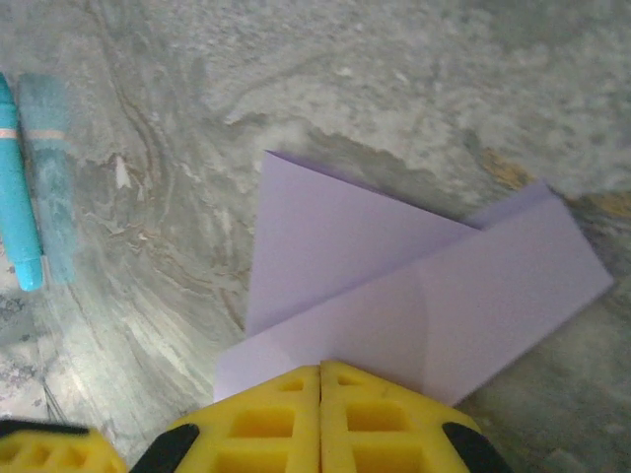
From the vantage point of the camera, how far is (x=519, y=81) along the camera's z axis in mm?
61

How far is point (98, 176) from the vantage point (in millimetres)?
237

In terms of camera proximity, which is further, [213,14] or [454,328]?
[213,14]

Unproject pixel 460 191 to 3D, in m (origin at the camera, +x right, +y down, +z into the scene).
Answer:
(0.027, -0.008, 0.071)

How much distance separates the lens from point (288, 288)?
0.367 feet

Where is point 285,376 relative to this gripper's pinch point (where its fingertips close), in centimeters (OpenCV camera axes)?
(-0.8, -0.5, -1.0)

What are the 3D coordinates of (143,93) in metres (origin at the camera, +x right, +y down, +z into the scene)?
(-0.076, -0.063, 0.168)

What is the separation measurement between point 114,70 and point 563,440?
222 millimetres

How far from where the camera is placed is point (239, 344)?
139 mm

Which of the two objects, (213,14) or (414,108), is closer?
(414,108)

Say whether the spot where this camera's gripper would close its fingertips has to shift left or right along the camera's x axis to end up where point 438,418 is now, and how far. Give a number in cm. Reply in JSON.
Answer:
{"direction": "right", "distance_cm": 1.9}

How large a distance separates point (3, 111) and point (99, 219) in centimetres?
26.2

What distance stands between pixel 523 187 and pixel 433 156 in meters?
0.017

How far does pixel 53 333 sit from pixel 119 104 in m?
0.406

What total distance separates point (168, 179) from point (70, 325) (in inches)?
12.12

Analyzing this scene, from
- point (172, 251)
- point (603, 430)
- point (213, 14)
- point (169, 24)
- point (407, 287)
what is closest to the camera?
point (603, 430)

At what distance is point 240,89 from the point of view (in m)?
0.116

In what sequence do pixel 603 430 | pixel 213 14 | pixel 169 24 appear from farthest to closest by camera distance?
pixel 169 24, pixel 213 14, pixel 603 430

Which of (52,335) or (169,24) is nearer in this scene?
(169,24)

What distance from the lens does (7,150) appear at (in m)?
0.401

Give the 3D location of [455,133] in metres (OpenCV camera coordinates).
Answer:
(0.025, -0.019, 0.070)

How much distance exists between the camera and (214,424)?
0.064 meters

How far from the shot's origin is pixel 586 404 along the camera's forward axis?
0.061 meters

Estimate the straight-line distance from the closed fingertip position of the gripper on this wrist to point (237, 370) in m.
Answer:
0.058

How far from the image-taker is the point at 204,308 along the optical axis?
0.156 m

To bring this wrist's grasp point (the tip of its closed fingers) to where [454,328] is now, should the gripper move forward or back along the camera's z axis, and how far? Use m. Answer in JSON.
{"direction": "back", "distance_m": 0.019}

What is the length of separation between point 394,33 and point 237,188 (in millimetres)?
69
